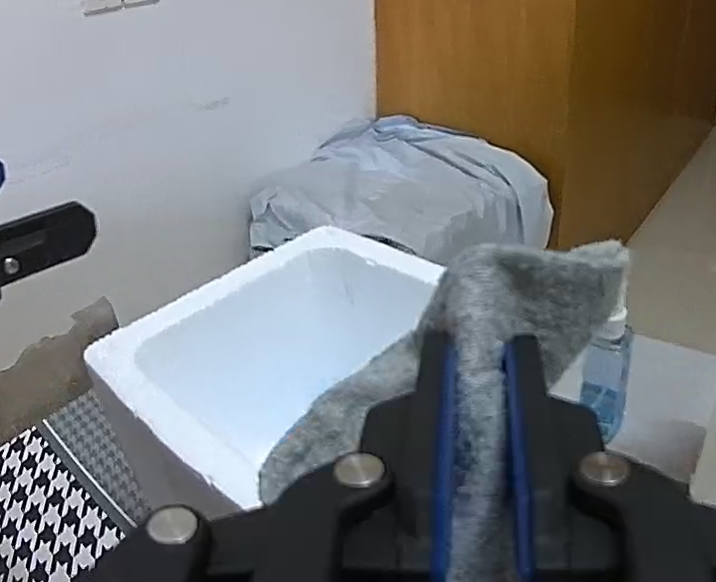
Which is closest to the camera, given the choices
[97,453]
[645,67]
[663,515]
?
[663,515]

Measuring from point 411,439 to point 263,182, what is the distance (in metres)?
1.451

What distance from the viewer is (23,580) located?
33.5 centimetres

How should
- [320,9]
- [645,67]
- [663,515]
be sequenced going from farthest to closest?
1. [645,67]
2. [320,9]
3. [663,515]

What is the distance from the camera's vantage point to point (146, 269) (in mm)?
1309

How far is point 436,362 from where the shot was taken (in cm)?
10.5

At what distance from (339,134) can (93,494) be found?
4.459 feet

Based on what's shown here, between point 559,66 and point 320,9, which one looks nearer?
point 559,66

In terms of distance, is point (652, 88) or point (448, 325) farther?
point (652, 88)

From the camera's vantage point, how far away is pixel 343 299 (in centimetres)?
37.2

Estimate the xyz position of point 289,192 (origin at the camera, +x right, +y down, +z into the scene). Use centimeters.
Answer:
(-16.4, -22.6, 141.9)

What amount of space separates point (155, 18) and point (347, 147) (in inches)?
25.21

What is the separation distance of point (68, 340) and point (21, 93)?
1.680 feet

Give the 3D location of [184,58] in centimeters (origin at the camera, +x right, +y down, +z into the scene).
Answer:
(-38.3, -46.9, 119.2)

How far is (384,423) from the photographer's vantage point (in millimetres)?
99

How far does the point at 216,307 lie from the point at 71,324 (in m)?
1.040

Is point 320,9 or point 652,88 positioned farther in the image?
point 652,88

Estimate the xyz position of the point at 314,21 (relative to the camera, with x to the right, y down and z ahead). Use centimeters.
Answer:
(-12.7, -65.7, 141.4)

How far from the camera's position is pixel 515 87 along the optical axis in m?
1.388

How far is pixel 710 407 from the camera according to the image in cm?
41.9

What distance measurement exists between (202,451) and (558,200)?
1.385 m

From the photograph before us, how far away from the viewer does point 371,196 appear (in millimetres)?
1360

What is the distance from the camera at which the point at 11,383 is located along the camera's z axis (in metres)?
1.124
